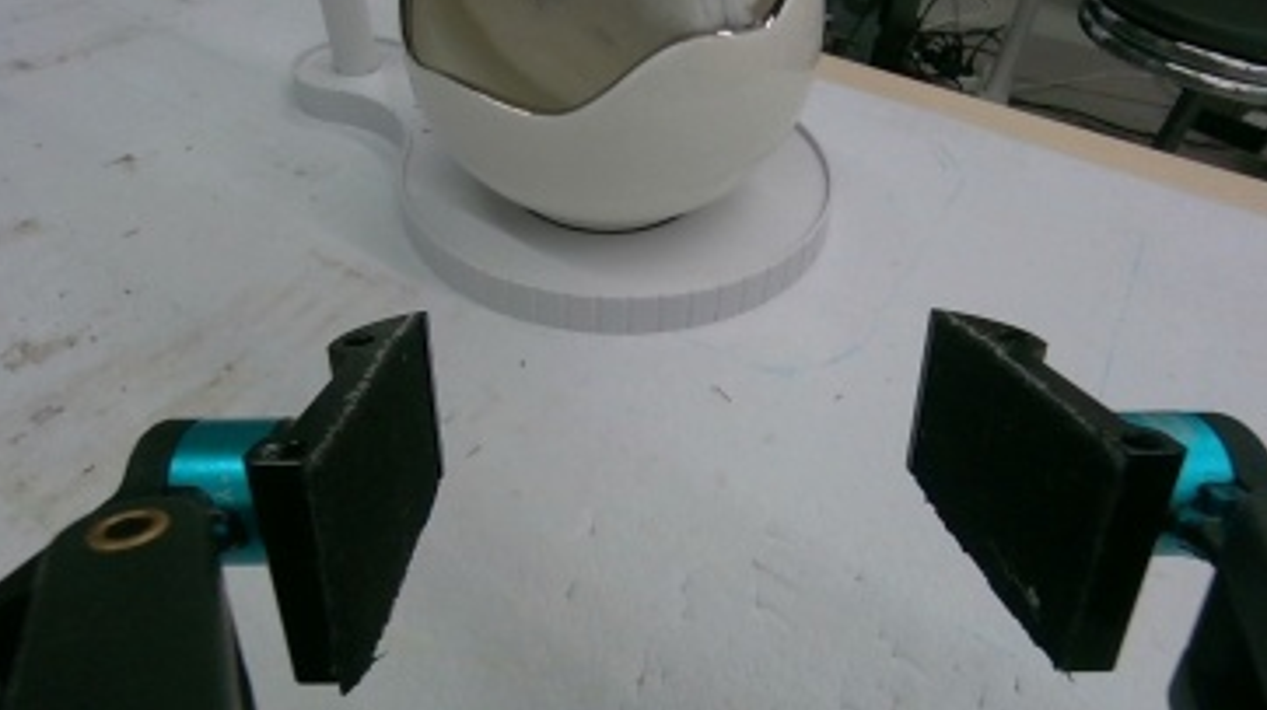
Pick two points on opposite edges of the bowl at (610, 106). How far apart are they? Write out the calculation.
True size ≈ 12.0 cm
Opposite edges: (418, 108), (799, 108)
Apparent size = 799 - 418 = 381 px
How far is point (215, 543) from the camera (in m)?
0.07
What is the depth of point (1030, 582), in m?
0.09
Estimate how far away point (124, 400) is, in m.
0.23
